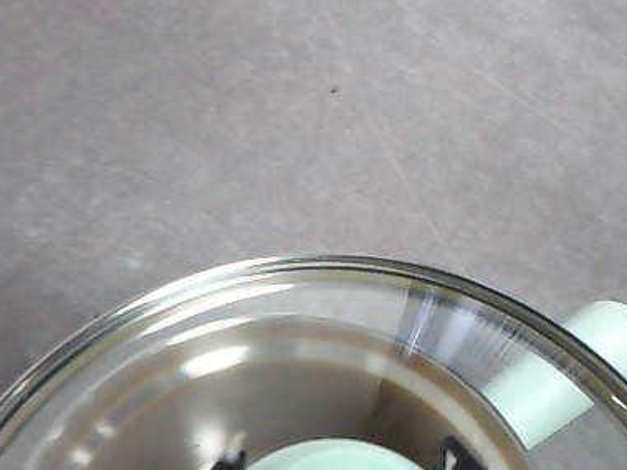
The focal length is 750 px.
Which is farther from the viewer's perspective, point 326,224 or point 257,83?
point 257,83

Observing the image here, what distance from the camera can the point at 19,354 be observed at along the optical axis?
388 mm

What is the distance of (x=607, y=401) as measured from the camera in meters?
0.160

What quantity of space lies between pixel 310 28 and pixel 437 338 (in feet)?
1.373

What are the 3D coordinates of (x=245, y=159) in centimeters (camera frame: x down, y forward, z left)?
(-4.7, 47.6, 4.2)

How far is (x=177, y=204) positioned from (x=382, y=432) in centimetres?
31.0

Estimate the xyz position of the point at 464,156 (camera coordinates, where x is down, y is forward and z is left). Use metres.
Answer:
(-0.050, 0.484, -0.097)

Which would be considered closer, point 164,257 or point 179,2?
point 164,257

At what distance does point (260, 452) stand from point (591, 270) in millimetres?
329

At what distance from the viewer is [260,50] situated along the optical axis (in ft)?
1.762

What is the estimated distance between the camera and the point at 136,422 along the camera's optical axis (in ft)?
0.518

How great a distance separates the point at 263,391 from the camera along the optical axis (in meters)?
0.164

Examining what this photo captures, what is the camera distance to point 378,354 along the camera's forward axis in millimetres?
169

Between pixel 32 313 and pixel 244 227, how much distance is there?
12.4 cm

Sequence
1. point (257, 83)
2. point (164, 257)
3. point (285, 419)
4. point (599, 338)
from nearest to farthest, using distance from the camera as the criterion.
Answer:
point (285, 419)
point (599, 338)
point (164, 257)
point (257, 83)

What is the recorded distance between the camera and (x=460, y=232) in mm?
448

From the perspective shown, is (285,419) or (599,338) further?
(599,338)

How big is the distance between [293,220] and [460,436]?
297mm

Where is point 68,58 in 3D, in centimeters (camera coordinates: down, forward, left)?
(-11.8, 52.4, 16.4)

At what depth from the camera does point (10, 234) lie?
0.435m

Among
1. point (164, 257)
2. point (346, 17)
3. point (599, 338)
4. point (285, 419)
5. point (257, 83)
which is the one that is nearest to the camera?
point (285, 419)

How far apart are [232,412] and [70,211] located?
31.5 cm

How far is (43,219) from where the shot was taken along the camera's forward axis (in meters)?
0.442
